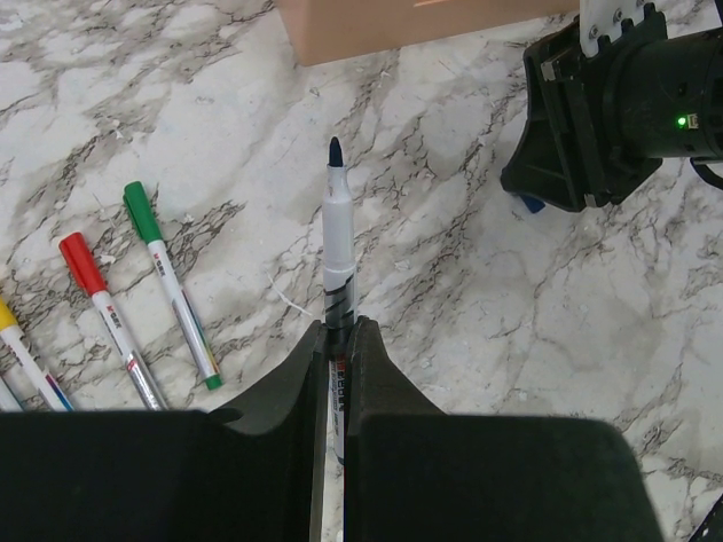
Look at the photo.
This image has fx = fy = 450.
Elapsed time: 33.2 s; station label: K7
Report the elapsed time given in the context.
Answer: The elapsed time is 33.2 s.
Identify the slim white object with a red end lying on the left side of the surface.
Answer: It is a marker pen with a red cap.
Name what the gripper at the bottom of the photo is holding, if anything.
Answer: An uncapped white marker
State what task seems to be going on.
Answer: Uncapping or capping a marker
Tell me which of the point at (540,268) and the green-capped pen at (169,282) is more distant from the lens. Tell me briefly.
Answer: It's the point at (540,268).
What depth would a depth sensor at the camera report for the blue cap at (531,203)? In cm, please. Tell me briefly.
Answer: Somewhere near 33.8 cm.
